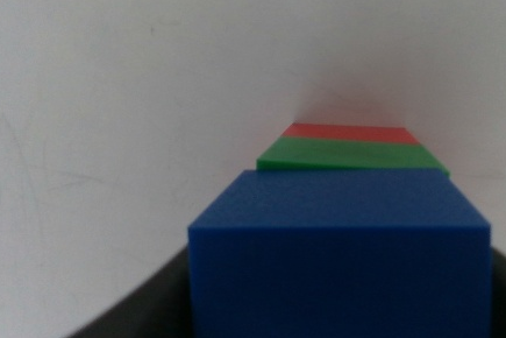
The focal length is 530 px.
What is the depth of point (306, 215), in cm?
10.7
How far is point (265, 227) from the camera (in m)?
0.10
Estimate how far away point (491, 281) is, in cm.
10.0
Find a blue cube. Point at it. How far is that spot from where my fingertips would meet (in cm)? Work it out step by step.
Where the fingertips would meet: at (337, 281), depth ≈ 11.9 cm
Blue cube: at (336, 270), depth ≈ 10.0 cm
Forward = object depth - fingertip depth = 10.0 - 11.9 = -1.9 cm
Right of the fingertips ≈ -0.1 cm
Down from the fingertips ≈ -0.7 cm
Total distance = sqrt(forward^2 + right^2 + down^2) = sqrt((-1.9)^2 + (-0.1)^2 + (-0.7)^2) = 2.0 cm
